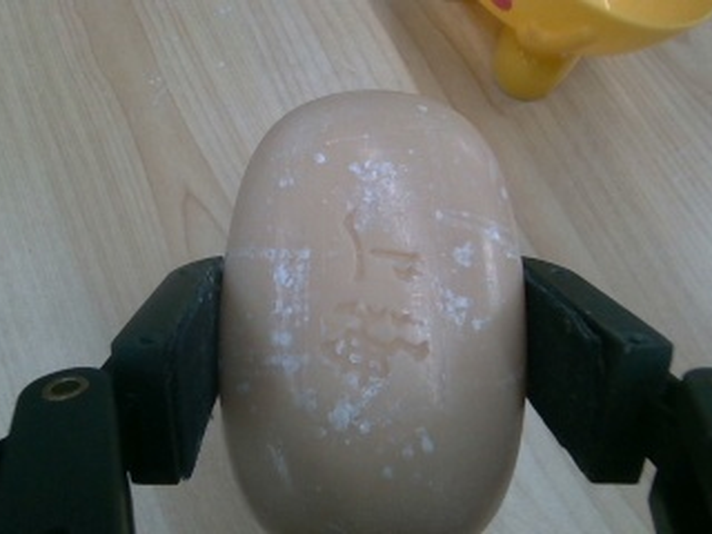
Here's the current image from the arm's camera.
[request] Say the depth of the soap bar at (374, 312). It may not be in the frame, in which case answer "can't see it".
[reply] around 2.7 inches
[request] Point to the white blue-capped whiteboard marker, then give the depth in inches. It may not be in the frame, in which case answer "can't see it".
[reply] can't see it
